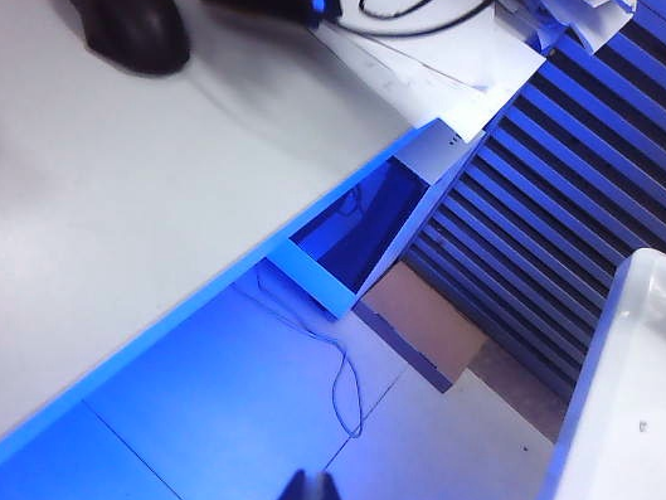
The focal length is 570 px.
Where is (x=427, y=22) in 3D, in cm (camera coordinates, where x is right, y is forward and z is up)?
(9.3, 55.9, 22.4)

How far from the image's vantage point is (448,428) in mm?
1119

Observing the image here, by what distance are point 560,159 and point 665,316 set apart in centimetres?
60.1

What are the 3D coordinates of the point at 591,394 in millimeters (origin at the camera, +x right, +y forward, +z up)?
(169, 365, -95)

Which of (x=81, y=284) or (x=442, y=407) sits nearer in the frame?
(x=81, y=284)

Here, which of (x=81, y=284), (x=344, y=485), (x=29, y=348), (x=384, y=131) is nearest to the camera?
(x=29, y=348)

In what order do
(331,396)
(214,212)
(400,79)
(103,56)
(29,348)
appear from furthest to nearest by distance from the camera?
(331,396) > (400,79) > (103,56) > (214,212) > (29,348)

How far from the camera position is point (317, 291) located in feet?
3.750

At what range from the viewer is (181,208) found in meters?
0.338

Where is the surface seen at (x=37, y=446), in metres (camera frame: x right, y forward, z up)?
(-0.440, 0.884, -0.293)

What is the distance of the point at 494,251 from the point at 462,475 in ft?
1.449

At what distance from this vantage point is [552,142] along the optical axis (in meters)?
0.962

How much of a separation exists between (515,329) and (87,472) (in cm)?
86.4

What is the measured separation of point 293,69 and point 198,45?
72 mm

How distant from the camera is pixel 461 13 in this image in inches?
23.12

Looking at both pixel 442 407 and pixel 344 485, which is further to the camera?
pixel 442 407

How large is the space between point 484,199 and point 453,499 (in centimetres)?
56.3

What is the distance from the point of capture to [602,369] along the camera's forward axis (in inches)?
14.93

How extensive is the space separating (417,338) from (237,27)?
2.815 ft

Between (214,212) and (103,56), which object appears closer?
(214,212)

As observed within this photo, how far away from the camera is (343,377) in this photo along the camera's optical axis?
1.111m

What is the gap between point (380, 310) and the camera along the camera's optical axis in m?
1.201

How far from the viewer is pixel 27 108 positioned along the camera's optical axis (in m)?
0.343
